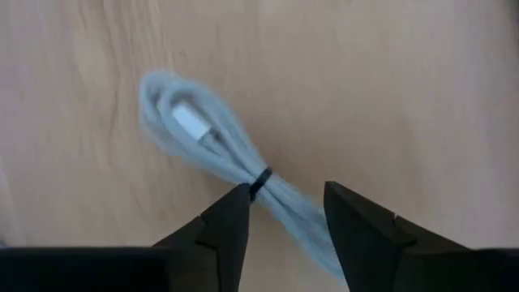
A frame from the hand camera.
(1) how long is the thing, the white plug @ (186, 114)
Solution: 2.0 cm
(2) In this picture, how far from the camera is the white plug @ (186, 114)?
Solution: 12.2 cm
